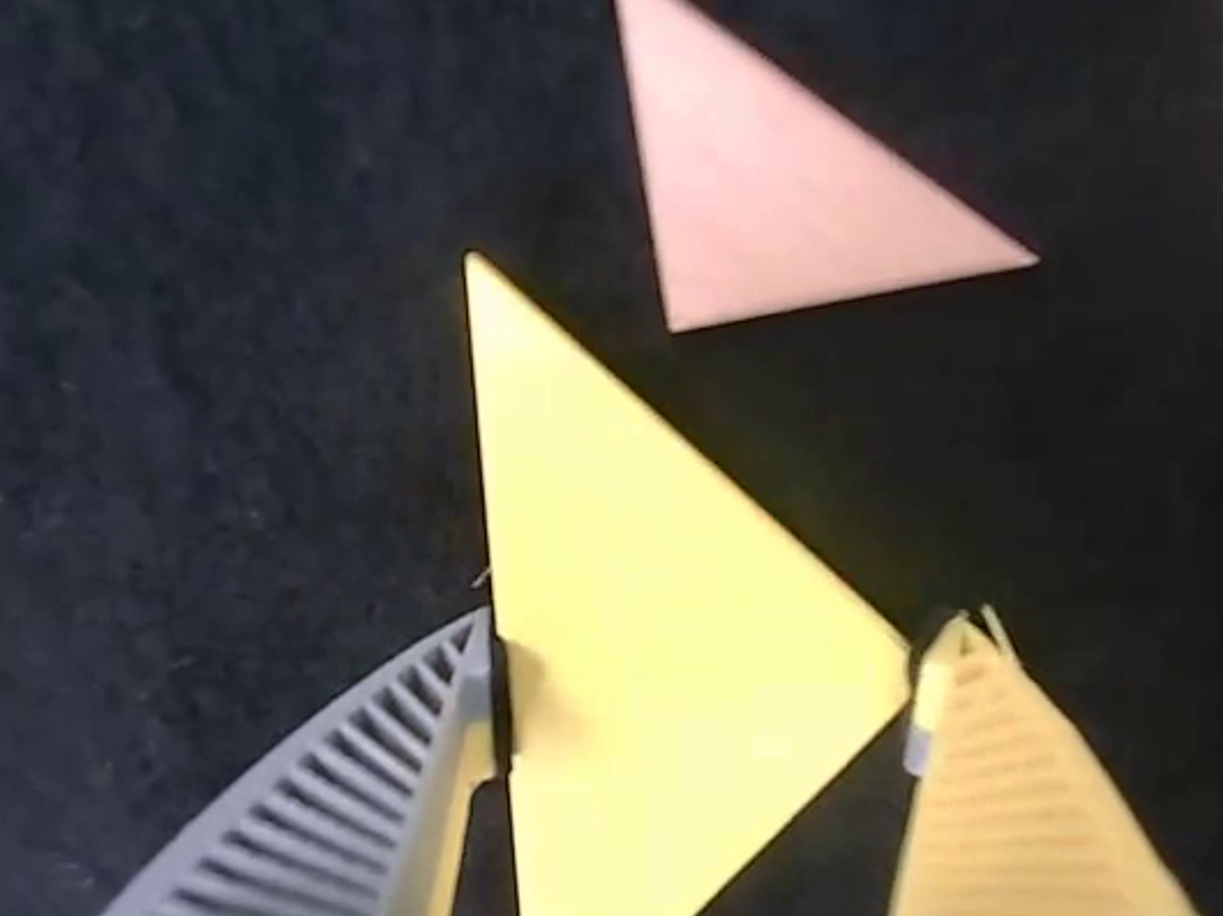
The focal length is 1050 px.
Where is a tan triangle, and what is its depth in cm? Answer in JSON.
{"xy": [778, 208], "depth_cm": 10.3}
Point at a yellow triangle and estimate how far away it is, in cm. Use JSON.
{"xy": [702, 672], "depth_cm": 11.0}
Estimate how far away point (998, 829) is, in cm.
9.0
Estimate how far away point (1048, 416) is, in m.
0.107
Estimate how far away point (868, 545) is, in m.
0.113
